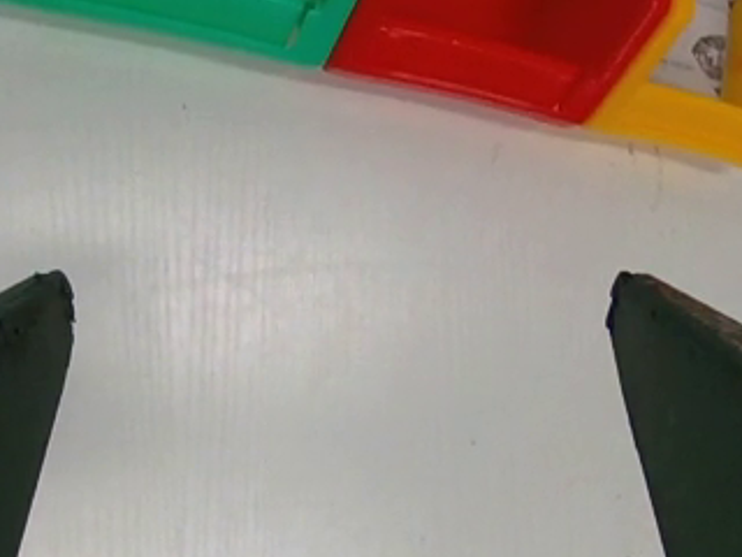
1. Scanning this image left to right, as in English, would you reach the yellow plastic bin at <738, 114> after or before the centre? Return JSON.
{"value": "after"}
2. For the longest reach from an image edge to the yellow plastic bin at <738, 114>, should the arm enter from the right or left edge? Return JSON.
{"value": "left"}
